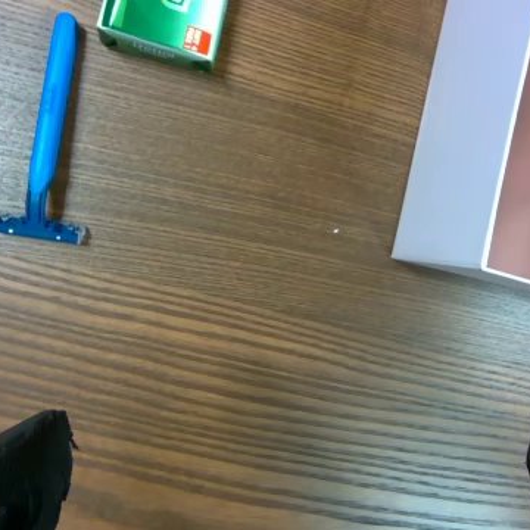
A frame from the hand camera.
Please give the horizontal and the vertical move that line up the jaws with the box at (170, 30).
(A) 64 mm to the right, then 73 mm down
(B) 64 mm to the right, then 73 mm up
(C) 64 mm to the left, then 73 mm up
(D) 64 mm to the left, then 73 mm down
(C) 64 mm to the left, then 73 mm up

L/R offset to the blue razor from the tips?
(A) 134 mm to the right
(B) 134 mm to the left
(B) 134 mm to the left

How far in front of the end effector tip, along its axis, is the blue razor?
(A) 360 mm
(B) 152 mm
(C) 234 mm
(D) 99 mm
(B) 152 mm

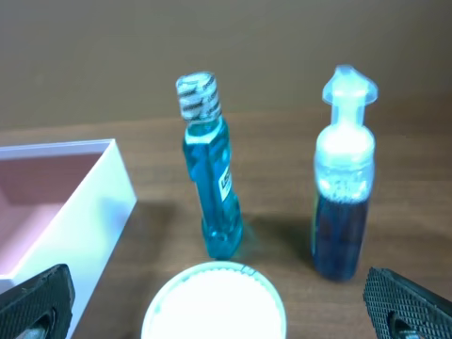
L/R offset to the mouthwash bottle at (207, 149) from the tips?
16 mm to the left

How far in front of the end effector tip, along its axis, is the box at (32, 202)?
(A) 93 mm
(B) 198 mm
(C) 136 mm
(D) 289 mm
(D) 289 mm

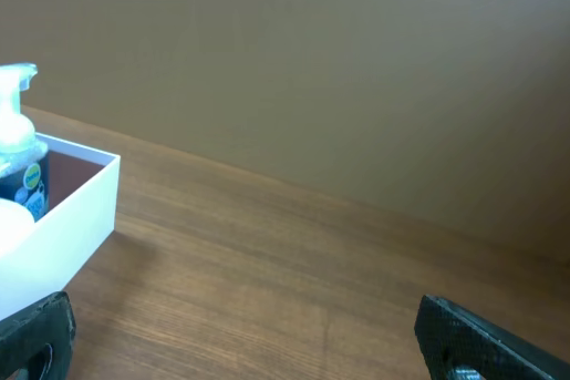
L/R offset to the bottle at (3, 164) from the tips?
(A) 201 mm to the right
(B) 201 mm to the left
(B) 201 mm to the left

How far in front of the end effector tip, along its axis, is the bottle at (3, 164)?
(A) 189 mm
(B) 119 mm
(A) 189 mm

